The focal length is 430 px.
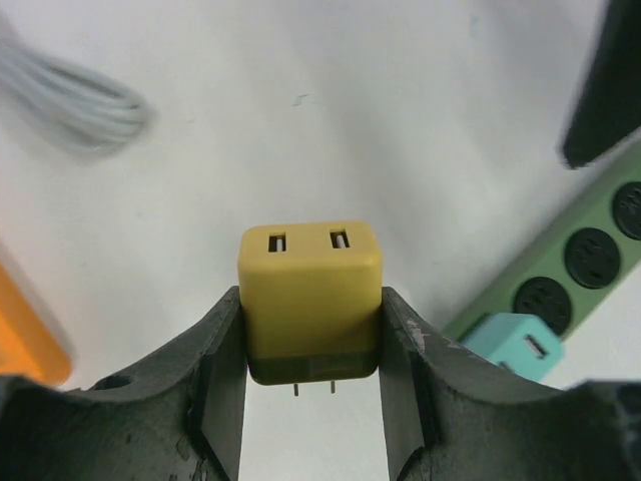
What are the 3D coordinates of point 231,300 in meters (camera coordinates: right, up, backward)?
(-0.026, -0.018, -0.127)

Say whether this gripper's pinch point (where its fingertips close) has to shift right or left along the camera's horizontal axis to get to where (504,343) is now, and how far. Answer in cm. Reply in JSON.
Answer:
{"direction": "right", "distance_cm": 8.5}

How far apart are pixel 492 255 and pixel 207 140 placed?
19.7 centimetres

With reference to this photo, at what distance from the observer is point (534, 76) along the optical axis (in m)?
0.302

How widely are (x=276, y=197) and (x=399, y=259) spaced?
0.283 ft

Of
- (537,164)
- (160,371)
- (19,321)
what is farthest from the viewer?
(537,164)

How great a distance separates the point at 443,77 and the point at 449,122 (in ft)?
0.106

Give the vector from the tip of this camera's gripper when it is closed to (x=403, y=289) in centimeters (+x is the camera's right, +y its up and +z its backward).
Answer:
(5.4, -1.1, -12.3)

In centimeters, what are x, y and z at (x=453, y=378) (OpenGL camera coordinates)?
(2.3, -2.4, -7.4)

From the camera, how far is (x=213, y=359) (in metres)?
0.087

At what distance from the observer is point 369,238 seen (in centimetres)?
12.2

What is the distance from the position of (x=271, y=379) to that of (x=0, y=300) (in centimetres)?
18.6

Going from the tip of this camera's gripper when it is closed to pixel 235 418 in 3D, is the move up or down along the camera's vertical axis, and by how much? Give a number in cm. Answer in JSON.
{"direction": "down", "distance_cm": 2.6}

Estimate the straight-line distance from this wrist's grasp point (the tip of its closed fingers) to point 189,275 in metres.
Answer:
0.136

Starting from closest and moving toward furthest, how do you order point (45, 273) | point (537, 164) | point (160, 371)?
point (160, 371), point (45, 273), point (537, 164)

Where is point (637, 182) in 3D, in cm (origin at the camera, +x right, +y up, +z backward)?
(19.6, 3.6, -26.4)

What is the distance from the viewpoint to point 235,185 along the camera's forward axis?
0.889 feet

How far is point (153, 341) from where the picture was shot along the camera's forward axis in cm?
25.4

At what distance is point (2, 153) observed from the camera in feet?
0.851

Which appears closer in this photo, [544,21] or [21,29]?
[21,29]

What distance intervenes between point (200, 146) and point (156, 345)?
124 millimetres

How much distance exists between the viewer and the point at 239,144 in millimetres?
275

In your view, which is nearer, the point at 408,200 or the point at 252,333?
the point at 252,333

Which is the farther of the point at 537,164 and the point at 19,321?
the point at 537,164

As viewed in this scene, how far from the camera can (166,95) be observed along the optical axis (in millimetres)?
274

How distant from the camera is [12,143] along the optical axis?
261 millimetres
